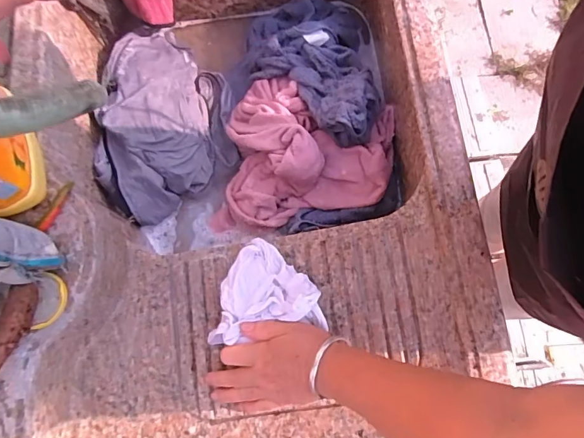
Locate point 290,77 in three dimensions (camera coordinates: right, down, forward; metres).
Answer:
(-0.002, -0.218, 0.654)

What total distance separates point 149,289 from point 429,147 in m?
0.39

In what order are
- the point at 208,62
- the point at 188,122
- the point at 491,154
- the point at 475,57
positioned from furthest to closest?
the point at 475,57, the point at 491,154, the point at 208,62, the point at 188,122

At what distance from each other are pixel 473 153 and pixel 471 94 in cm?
21.8

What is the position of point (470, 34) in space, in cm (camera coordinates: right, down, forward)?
(63.6, -65.8, 144.9)

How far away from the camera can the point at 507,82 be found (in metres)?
1.37

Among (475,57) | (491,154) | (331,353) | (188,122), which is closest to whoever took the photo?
(331,353)

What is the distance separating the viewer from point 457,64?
4.717 feet

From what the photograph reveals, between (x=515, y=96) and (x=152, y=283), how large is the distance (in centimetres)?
129.7

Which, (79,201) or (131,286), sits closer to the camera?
(79,201)

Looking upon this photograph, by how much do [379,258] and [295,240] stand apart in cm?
11.0

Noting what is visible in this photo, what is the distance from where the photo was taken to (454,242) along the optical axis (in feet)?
1.52

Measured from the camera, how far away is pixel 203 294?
54.6cm

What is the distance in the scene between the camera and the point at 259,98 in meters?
0.65

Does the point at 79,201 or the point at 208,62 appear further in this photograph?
the point at 208,62

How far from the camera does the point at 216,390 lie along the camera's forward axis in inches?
19.90

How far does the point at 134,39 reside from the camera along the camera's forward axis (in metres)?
0.68

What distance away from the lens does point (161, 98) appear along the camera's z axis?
0.63 meters

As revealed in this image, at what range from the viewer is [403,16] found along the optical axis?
537mm

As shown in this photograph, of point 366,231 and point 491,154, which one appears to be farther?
point 491,154

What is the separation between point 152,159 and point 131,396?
1.041ft

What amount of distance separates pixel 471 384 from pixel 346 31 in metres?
0.57

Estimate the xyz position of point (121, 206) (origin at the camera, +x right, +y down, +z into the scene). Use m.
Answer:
(-0.260, -0.020, 0.679)
